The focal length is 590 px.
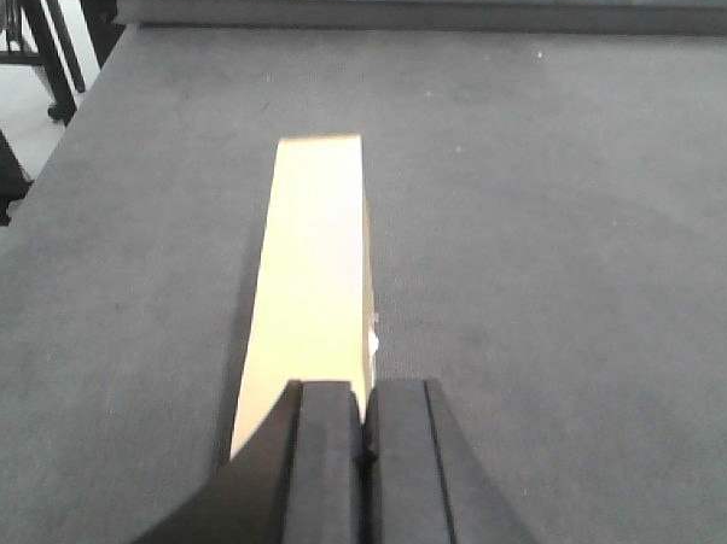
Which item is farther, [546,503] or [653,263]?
[653,263]

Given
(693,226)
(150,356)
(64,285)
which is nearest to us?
(150,356)

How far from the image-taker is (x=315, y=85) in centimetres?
74.6

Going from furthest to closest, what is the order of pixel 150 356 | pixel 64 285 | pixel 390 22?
pixel 390 22 → pixel 64 285 → pixel 150 356

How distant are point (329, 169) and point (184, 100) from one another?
417 millimetres

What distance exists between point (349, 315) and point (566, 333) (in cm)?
25.8

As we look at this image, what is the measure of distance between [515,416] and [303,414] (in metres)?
0.349

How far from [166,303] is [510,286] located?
0.288 m

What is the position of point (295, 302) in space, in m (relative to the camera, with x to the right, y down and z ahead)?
(-0.033, 0.015, 0.294)

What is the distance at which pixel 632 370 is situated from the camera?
45.9 centimetres

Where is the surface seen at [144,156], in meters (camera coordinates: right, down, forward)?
(-0.233, -0.124, 0.632)

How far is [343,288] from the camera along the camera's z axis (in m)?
0.299

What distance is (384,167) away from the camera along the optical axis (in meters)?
0.629

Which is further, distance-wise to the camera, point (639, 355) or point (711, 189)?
point (711, 189)

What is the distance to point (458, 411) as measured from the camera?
427mm

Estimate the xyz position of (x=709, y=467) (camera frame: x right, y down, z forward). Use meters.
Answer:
(0.228, 0.129, 0.406)

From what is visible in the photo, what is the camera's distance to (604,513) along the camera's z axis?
382mm

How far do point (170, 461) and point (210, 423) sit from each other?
34 mm

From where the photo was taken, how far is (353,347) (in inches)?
10.80

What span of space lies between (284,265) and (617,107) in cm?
58.3

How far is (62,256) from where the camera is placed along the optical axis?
1.719 ft

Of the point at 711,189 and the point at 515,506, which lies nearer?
the point at 515,506

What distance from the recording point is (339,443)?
9.8 centimetres
